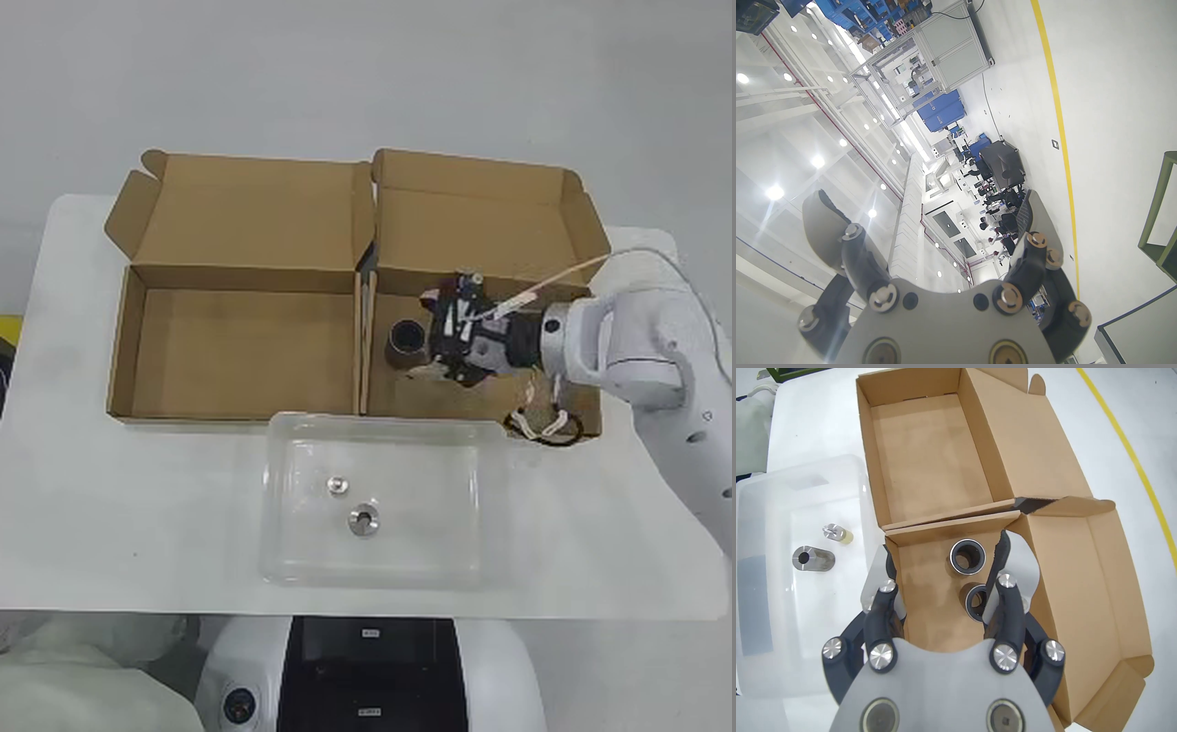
From where the picture was taken, the small pin @ (838,535) is about 0.261 meters away.
Of the surface at (874,401) and the surface at (822,590), the one with the larger depth is the surface at (874,401).
Relative to the camera, the surface at (875,469) sits at a depth of 0.290 meters.
The surface at (964,543) and the small pin @ (838,535) are 0.199 meters apart.
Seen from the camera, the surface at (964,543) lies at a depth of 0.238 meters.
Between the surface at (874,401) and the surface at (831,499), the distance is 0.236 meters.
From where the picture was taken, the surface at (1076,582) is about 0.274 meters away.
The estimated depth of the surface at (937,469) from the camera is 0.333 meters.
